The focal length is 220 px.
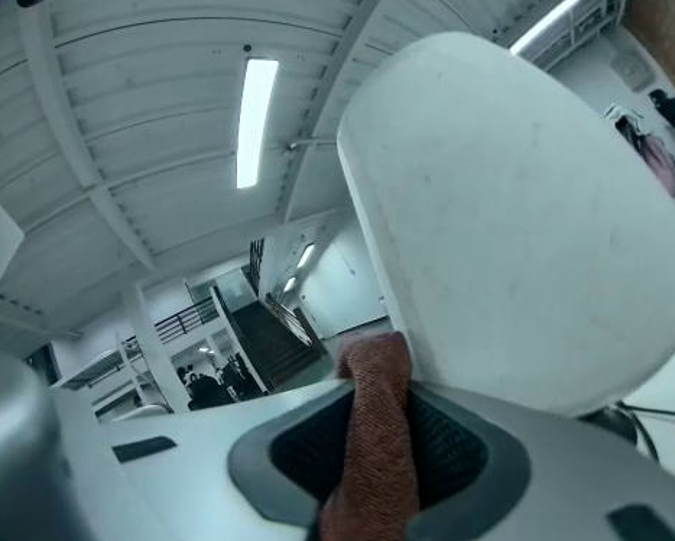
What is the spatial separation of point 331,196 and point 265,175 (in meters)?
1.43

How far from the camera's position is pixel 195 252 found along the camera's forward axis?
2.94 metres

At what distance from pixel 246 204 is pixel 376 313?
3.23 metres

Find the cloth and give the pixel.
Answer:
(372, 476)

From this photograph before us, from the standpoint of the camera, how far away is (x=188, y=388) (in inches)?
67.05

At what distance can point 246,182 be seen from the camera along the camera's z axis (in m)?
1.97

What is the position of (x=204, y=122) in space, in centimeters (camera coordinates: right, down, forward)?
(-118.0, -124.2, 156.5)

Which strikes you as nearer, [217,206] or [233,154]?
[233,154]

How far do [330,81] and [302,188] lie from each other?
1.70m

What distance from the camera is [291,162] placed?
2.64 m

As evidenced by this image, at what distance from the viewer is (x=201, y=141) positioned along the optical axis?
1725 millimetres

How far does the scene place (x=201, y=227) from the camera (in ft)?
9.38

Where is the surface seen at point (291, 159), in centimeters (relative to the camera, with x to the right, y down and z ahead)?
(-60.9, -137.4, 259.0)

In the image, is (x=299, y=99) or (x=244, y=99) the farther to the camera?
(x=299, y=99)

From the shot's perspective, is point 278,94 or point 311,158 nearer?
point 278,94

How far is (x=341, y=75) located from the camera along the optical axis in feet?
5.03

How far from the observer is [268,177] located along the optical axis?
2696 millimetres

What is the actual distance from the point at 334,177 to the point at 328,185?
0.621 feet
